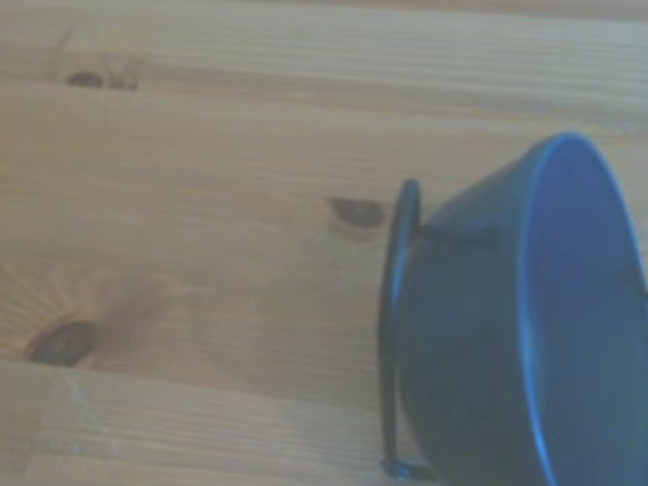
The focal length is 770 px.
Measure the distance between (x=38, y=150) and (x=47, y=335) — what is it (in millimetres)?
97

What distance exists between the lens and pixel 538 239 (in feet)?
0.975

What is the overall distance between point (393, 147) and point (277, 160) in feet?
0.179

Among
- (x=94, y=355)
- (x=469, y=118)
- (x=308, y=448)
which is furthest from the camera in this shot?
(x=469, y=118)

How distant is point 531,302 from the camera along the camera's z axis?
1.021 ft

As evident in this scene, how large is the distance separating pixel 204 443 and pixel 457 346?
0.146 metres

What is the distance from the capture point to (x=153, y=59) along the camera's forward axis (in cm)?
39.8

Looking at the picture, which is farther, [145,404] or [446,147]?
[446,147]

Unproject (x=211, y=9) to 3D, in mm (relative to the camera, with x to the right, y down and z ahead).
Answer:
(-58, -122, 407)

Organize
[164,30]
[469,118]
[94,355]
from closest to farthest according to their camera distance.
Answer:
[94,355] → [469,118] → [164,30]

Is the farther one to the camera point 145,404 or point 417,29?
point 417,29

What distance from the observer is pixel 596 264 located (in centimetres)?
29.6

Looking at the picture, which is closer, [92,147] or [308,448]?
[308,448]

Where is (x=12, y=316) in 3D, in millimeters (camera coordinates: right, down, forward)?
(-139, 33, 348)

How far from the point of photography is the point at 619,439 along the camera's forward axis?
0.274 m

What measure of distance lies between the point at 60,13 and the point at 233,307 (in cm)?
19.8

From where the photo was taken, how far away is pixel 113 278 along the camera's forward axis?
35.0 centimetres

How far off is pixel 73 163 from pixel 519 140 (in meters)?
0.211

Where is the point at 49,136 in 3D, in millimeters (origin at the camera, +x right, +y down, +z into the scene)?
(-135, -53, 385)

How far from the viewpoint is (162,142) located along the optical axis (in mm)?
377

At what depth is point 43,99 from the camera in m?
0.395

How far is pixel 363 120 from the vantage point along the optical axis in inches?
14.53
